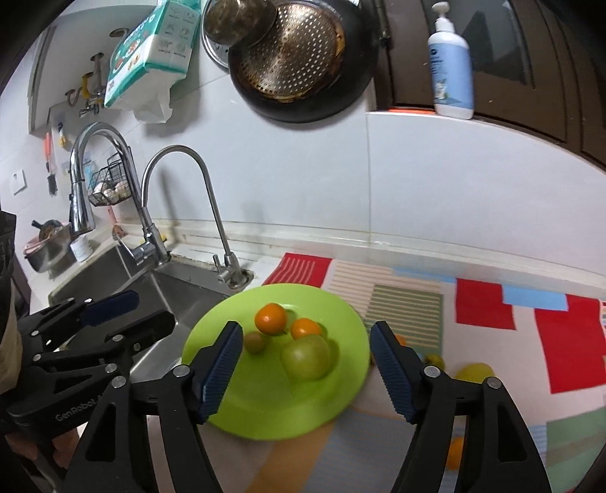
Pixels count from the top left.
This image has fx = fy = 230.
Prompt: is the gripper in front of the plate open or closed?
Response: It's open, with its two fingers spread apart.

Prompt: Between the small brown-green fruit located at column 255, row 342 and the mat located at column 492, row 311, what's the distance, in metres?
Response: 0.327 meters

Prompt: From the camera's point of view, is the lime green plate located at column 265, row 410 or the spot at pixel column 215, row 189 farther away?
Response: The spot at pixel column 215, row 189

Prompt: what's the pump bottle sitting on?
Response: the ledge by the window

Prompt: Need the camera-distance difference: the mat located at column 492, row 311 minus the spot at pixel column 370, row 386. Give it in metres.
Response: 0.039 meters

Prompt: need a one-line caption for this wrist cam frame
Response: A gripper reaches toward a green plate of fruit on a patchwork-patterned cloth beside a kitchen sink.

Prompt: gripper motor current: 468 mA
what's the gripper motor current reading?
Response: 468 mA

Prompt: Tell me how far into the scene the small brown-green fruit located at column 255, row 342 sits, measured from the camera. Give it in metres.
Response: 0.252 meters

